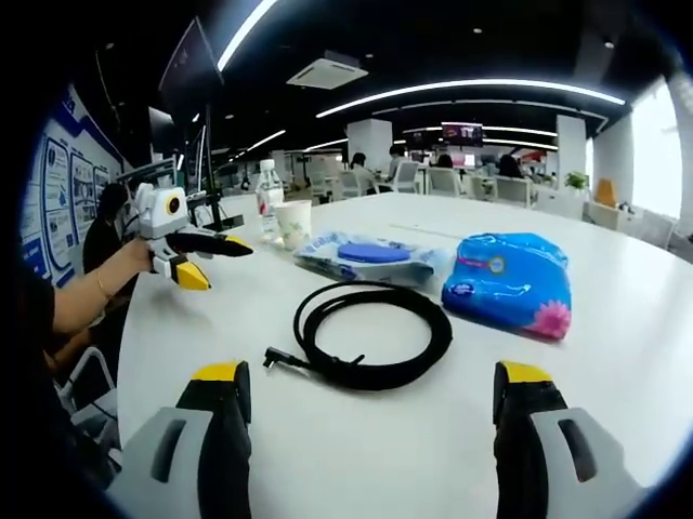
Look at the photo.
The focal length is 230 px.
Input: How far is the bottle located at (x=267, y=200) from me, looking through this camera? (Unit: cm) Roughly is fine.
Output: Roughly 42 cm from the viewpoint.
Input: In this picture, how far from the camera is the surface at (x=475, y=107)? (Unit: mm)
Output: Roughly 3705 mm from the viewpoint.
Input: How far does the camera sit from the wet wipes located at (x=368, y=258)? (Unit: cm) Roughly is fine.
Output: Estimated at 30 cm.
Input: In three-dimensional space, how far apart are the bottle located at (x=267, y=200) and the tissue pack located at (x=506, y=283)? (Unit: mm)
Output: Around 434 mm.
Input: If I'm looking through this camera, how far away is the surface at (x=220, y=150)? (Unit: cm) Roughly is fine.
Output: It's about 424 cm away.
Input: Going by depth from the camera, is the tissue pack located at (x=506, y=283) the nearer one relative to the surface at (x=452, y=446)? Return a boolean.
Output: false
